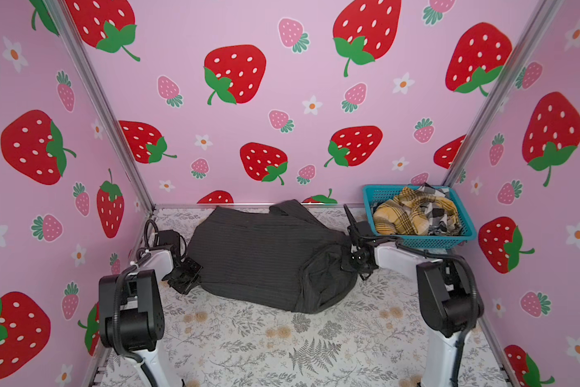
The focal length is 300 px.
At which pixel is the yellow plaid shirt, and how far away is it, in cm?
(405, 214), 107.1 cm
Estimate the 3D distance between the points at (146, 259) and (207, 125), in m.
0.556
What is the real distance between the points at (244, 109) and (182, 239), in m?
0.456
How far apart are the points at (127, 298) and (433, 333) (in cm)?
59.1
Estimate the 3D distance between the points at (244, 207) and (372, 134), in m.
0.555
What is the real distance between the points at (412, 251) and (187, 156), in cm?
83.2
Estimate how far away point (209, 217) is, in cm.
119.8
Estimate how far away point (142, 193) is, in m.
1.186
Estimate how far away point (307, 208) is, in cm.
121.6
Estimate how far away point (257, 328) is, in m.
0.908
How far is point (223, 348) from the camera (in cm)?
87.4
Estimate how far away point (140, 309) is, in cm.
51.6
